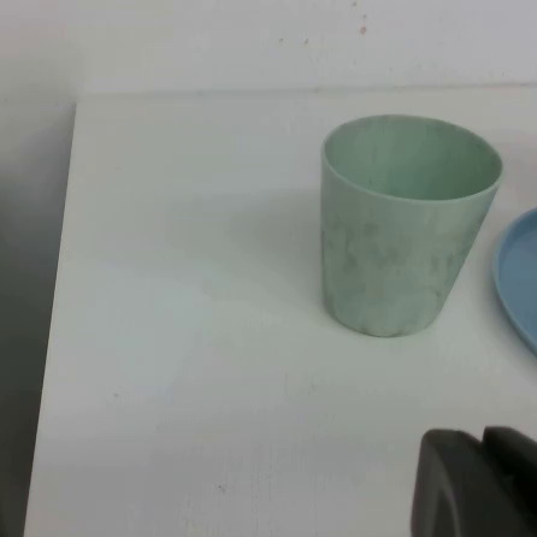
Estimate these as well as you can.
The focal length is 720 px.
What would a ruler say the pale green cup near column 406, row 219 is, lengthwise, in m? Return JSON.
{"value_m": 0.108}
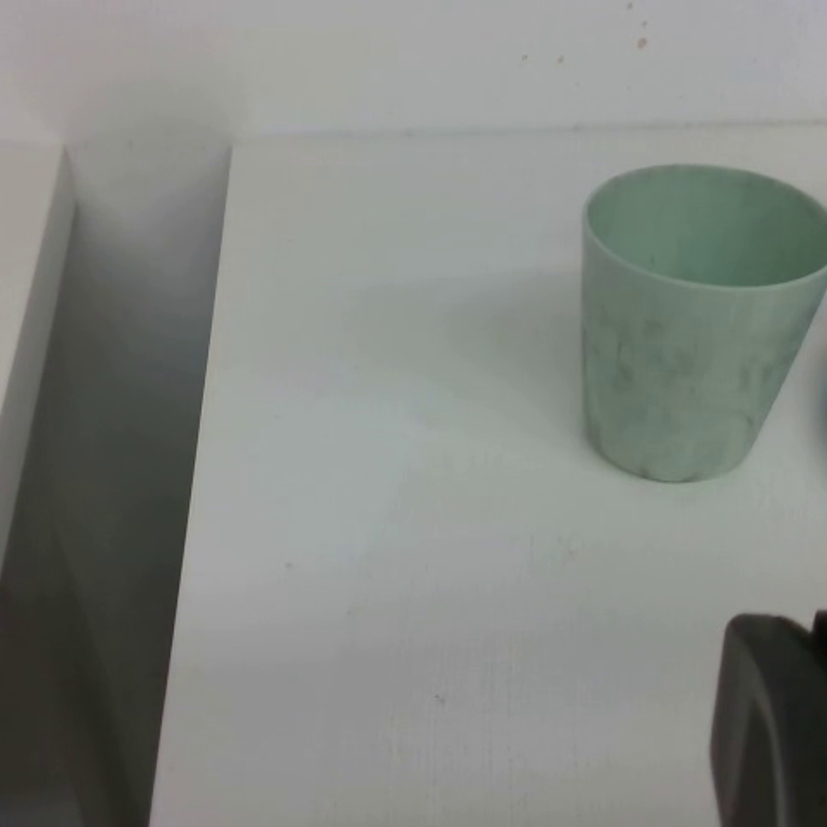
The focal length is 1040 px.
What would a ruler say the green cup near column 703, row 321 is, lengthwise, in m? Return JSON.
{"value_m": 0.110}
